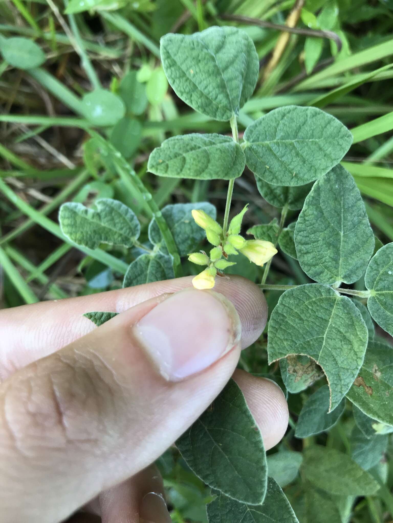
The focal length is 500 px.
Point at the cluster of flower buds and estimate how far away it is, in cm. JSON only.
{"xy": [226, 248], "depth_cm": 8.5}
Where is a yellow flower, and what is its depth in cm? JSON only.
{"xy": [259, 251], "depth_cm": 8.5}
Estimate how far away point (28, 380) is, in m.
0.081
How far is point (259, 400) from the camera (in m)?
0.107
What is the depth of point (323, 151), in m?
0.082
